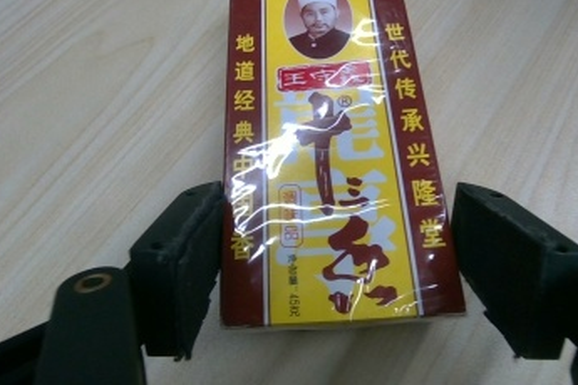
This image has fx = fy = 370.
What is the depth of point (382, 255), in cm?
8.7
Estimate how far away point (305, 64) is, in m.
0.111
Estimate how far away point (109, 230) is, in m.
0.122
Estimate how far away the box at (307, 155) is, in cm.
9.0
